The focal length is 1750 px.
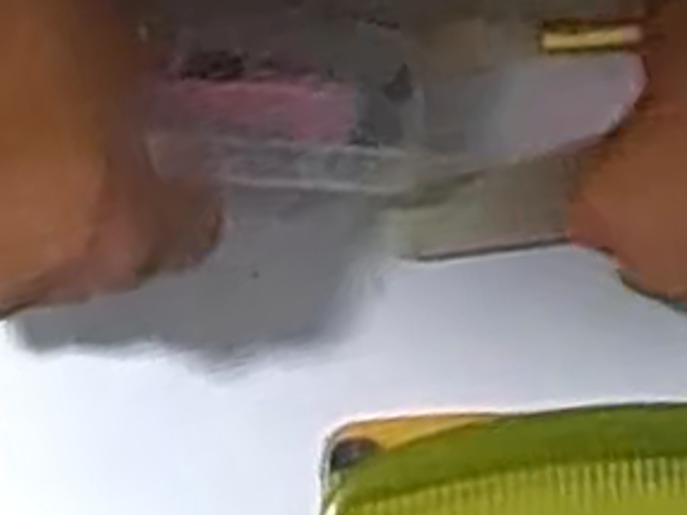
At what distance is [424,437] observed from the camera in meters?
0.480

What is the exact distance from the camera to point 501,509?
473 millimetres

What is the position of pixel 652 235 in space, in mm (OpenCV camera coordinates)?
(76, -5, 431)

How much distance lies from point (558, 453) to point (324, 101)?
11.5 cm

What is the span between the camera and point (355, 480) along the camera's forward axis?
47.6 cm

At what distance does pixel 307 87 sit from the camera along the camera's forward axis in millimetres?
468

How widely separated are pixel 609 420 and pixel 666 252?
0.071 m

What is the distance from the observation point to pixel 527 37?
50.1cm

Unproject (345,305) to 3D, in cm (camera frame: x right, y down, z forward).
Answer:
(0.1, 1.3, 49.5)

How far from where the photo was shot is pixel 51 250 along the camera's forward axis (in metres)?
0.392

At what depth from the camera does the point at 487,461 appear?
478 millimetres

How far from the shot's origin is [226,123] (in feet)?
1.537

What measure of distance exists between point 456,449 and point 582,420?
0.036 meters

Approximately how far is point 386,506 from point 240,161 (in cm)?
9.9

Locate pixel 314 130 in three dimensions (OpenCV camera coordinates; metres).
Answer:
(-0.008, -0.034, 0.470)

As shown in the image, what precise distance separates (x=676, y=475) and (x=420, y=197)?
10.3 centimetres

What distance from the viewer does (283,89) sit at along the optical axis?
467mm
